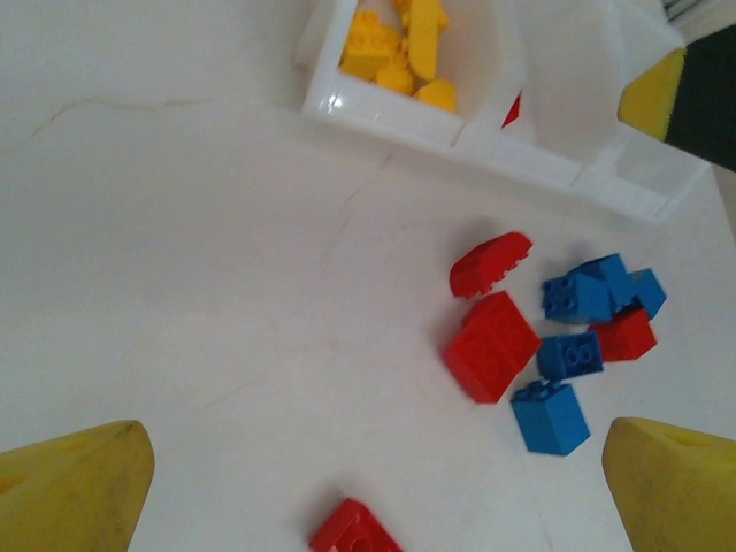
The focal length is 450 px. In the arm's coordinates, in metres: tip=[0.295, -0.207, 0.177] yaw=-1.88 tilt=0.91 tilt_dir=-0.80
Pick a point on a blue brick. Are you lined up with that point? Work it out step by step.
Blue brick: pixel (573, 355)
Where the gripper would land if lowered straight down: (212, 433)
Offset right in the image ≈ 0.250 m
Offset up in the image ≈ 0.049 m
Image right, in the arm's axes = (cos(yaw), sin(yaw)) = (cos(-1.88), sin(-1.88)) = (-0.304, -0.953)
Image up, in the arm's axes = (-sin(yaw), cos(yaw)) = (0.953, -0.304)
Move = offset right × image right + offset up × image up = 0.250 × (-0.304, -0.953) + 0.049 × (0.953, -0.304) = (-0.029, -0.253) m
Target = tip + move = (0.295, -0.207) + (-0.029, -0.253) = (0.266, -0.460) m
Length of the move = √((-0.029)² + (-0.253)²) = 0.255 m
Lined up (within 0.02 m)? 0.255 ≥ 0.02, so no
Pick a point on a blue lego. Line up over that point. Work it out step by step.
Blue lego: pixel (547, 413)
Where the gripper would land if lowered straight down: (212, 433)
Offset right in the image ≈ 0.204 m
Offset up in the image ≈ 0.009 m
Image right, in the arm's axes = (cos(yaw), sin(yaw)) = (cos(-1.88), sin(-1.88)) = (-0.304, -0.953)
Image up, in the arm's axes = (-sin(yaw), cos(yaw)) = (0.953, -0.304)
Move = offset right × image right + offset up × image up = 0.204 × (-0.304, -0.953) + 0.009 × (0.953, -0.304) = (-0.053, -0.197) m
Target = tip + move = (0.295, -0.207) + (-0.053, -0.197) = (0.242, -0.404) m
Length of the move = √((-0.053)² + (-0.197)²) = 0.204 m
Lined up already (within 0.02 m)? 0.204 ≥ 0.02, so no
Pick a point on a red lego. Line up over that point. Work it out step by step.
Red lego: pixel (474, 275)
Where the gripper would land if lowered straight down: (212, 433)
Offset right in the image ≈ 0.152 m
Offset up in the image ≈ 0.096 m
Image right, in the arm's axes = (cos(yaw), sin(yaw)) = (cos(-1.88), sin(-1.88)) = (-0.304, -0.953)
Image up, in the arm's axes = (-sin(yaw), cos(yaw)) = (0.953, -0.304)
Move = offset right × image right + offset up × image up = 0.152 × (-0.304, -0.953) + 0.096 × (0.953, -0.304) = (0.045, -0.174) m
Target = tip + move = (0.295, -0.207) + (0.045, -0.174) = (0.340, -0.381) m
Length of the move = √(0.045² + (-0.174)²) = 0.180 m
Lined up already (within 0.02 m)? 0.180 ≥ 0.02, so no
